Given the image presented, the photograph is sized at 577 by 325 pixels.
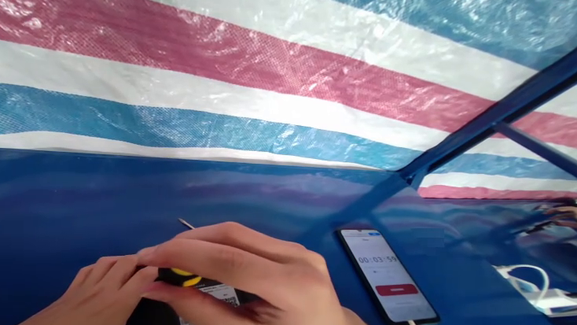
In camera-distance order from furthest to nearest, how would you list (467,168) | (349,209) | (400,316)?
(467,168) → (349,209) → (400,316)

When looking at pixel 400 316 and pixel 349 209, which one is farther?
pixel 349 209

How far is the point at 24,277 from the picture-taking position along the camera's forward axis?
0.319 m

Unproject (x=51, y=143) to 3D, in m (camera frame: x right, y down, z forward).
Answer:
(-0.327, -0.044, 0.296)

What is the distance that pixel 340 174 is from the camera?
0.635 metres

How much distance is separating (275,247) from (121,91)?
1.066 feet

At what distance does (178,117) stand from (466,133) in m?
0.502

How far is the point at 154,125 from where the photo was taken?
342 millimetres

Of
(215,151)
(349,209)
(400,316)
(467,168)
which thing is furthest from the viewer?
(467,168)

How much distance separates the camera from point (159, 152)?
1.212ft

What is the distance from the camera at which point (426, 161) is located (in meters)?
0.602

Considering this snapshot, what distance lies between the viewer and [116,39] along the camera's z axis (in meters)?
0.277

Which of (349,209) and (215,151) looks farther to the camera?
(349,209)

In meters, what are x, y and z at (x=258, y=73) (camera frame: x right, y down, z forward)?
(-0.046, -0.150, 0.372)

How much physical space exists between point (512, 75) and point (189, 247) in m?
0.562

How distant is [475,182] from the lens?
2.923 ft

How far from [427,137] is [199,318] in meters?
0.572

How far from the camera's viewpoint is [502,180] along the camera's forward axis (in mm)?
947

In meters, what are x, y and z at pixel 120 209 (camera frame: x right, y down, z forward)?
(-0.330, 0.113, 0.417)

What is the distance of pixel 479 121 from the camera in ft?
1.794

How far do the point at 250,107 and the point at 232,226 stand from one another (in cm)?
34.1

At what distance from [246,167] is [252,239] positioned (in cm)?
40.3

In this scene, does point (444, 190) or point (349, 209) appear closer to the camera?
point (349, 209)
